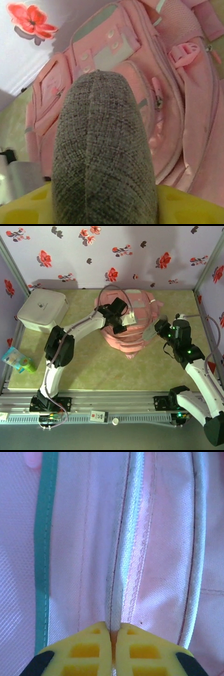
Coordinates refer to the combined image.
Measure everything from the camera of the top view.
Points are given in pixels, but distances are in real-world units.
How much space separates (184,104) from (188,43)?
0.274 ft

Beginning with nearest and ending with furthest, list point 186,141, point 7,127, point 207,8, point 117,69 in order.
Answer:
point 186,141 < point 117,69 < point 207,8 < point 7,127

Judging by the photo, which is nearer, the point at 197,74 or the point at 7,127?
the point at 197,74

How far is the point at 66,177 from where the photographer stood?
63 mm

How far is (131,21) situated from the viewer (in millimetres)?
371

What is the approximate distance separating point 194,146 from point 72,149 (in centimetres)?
20.6

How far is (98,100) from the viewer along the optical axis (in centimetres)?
6.8

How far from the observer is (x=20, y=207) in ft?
0.244

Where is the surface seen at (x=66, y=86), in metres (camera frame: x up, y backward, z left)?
(0.043, -0.407, 0.077)

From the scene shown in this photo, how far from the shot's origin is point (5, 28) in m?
0.530

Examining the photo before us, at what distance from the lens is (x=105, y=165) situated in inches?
2.40

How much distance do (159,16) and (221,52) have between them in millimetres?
103

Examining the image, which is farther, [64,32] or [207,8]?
[64,32]

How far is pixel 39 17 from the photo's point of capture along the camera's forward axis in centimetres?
52.4

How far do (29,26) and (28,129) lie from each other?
238mm

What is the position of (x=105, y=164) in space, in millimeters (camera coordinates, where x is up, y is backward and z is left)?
(-13, -61, 2)

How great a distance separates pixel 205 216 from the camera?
70 mm
